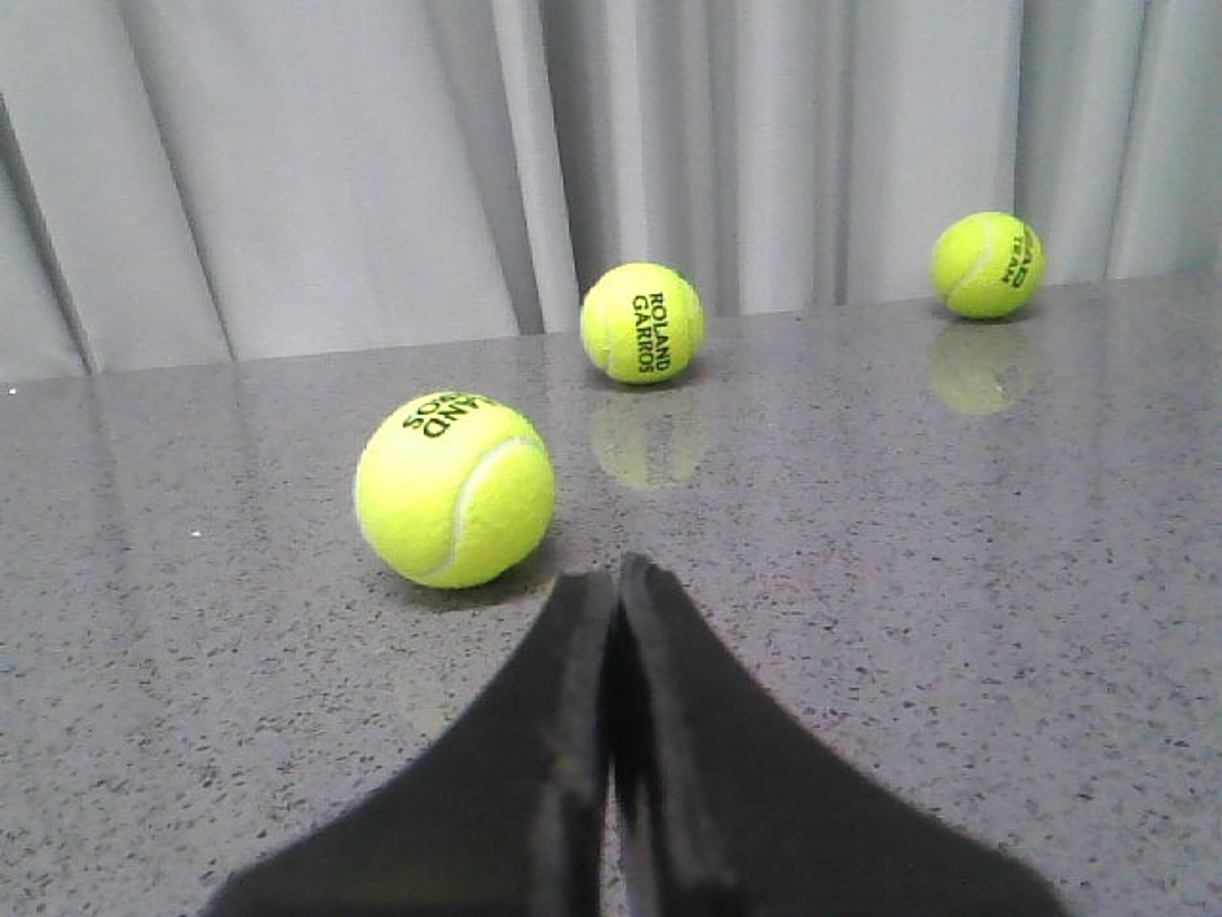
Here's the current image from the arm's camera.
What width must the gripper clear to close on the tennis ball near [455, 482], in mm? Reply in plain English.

In reality, the tennis ball near [455, 482] is 68 millimetres wide.

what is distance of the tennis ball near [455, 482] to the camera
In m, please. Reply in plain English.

The tennis ball near [455, 482] lies at roughly 0.30 metres from the camera.

